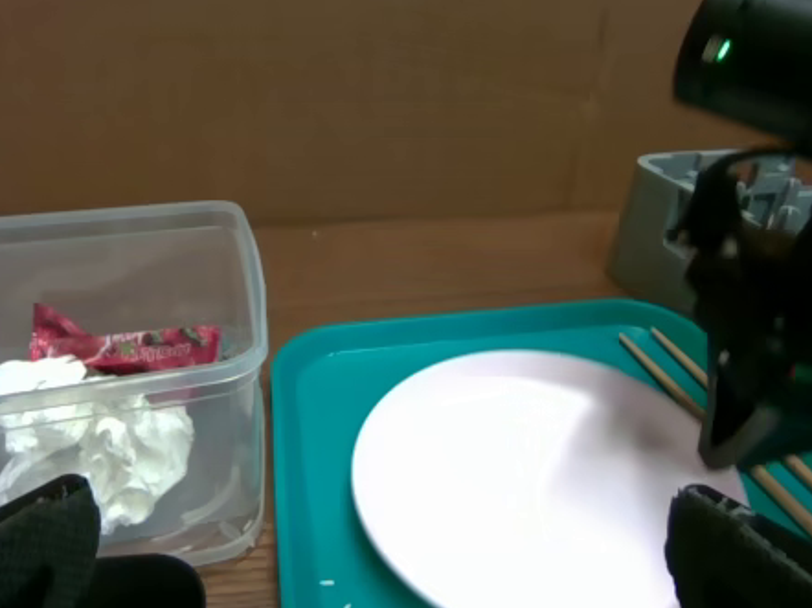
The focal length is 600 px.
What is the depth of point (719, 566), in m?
0.082
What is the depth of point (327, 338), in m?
0.411
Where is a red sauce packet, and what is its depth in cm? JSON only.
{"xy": [120, 353], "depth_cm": 34.2}
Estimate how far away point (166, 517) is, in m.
0.261
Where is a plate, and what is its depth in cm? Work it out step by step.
Pixel: (524, 460)
Endpoints: (353, 485), (742, 490)
Size in the image = √((742 - 353)² + (490 - 485)²) = 389 px
Actual size ≈ 20.1 cm
Depth = focal length · actual size / size in the image = 600 · 20.1 / 389 = 31.0 cm
